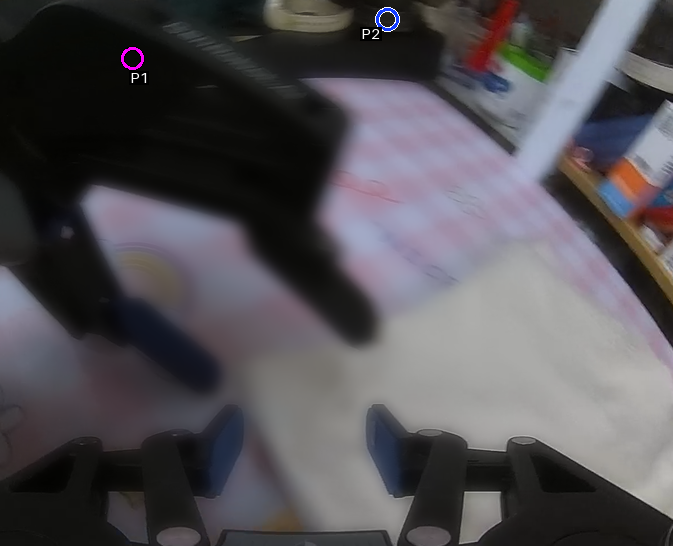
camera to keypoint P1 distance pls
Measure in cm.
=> 7.3 centimeters
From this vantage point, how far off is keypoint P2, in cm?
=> 44.4 centimeters
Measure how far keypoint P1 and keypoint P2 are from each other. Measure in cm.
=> 46.4 centimeters
